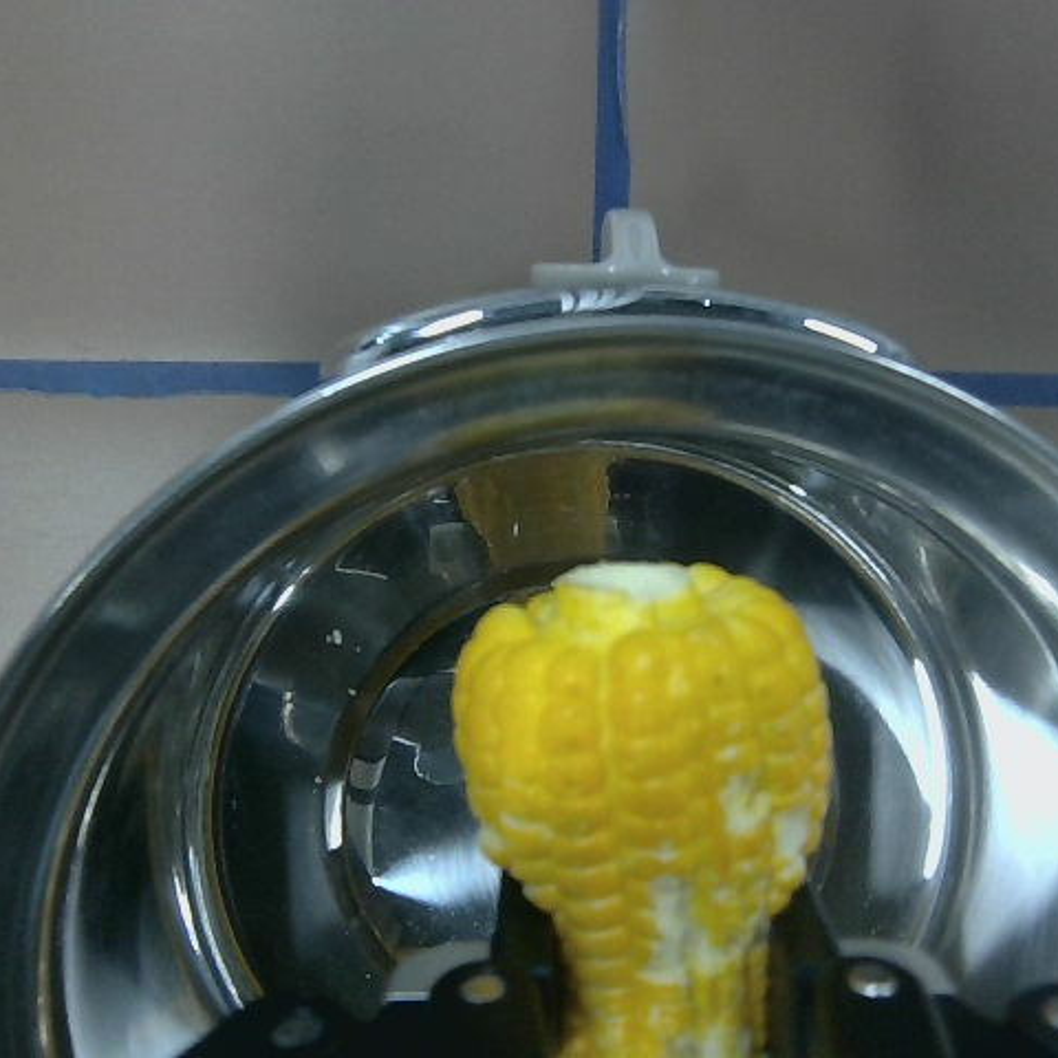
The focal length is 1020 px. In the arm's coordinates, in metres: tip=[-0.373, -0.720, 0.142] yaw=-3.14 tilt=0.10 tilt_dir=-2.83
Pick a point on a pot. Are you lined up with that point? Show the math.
Pot: pixel (203, 814)
Going straight down, the gripper lands at: (645, 899)
Error right in the image ≈ -0.088 m
Error up in the image ≈ -0.011 m (measured parallel to the ground, though from here the point appears above the landing spot)
Image right, in the arm's axes = (cos(yaw), sin(yaw)) = (cos(-3.14), sin(-3.14)) = (-1.000, -0.002)
Image up, in the arm's axes = (-sin(yaw), cos(yaw)) = (0.002, -1.000)
Move = error right × image right + error up × image up = -0.088 × (-1.000, -0.002) + (-0.011) × (0.002, -1.000) = (0.088, 0.011) m
Goal = tip + move = (-0.373, -0.720) + (0.088, 0.011) = (-0.285, -0.709) m
Length of the move = √(0.088² + 0.011²) = 0.089 m
Lined up (within 0.02 m)? 0.089 ≥ 0.02, so no
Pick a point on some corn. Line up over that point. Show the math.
Corn: pixel (640, 710)
Going straight down, the gripper lands at: (645, 899)
Error right in the image ≈ -0.005 m
Error up in the image ≈ 0.038 m
Image right, in the arm's axes = (cos(yaw), sin(yaw)) = (cos(-3.14), sin(-3.14)) = (-1.000, -0.002)
Image up, in the arm's axes = (-sin(yaw), cos(yaw)) = (0.002, -1.000)
Move = error right × image right + error up × image up = -0.005 × (-1.000, -0.002) + 0.038 × (0.002, -1.000) = (0.005, -0.038) m
Goal = tip + move = (-0.373, -0.720) + (0.005, -0.038) = (-0.368, -0.758) m
Length of the move = √(0.005² + (-0.038)²) = 0.038 m
Lined up already (within 0.02 m)? 0.038 ≥ 0.02, so no
